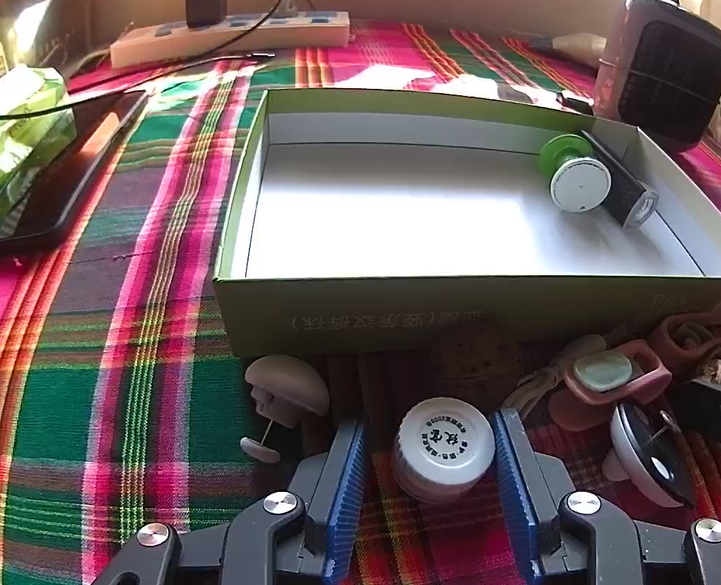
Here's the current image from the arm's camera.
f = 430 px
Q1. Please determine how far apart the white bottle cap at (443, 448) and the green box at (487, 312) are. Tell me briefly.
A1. approx 4.6 centimeters

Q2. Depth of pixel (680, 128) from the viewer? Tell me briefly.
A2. The camera is 27.3 centimeters from pixel (680, 128).

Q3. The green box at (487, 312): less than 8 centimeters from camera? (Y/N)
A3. N

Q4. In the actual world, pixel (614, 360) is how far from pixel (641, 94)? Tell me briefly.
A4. Best guess: 27.0 centimeters.

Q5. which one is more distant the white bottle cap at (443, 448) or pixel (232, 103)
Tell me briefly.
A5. Farther: pixel (232, 103)

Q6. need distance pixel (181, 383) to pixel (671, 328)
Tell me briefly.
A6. About 18.6 centimeters apart.

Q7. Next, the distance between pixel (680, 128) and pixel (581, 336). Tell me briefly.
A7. About 27.5 centimeters.

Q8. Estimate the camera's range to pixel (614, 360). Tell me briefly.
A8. Pixel (614, 360) sits about 12.1 centimeters away.

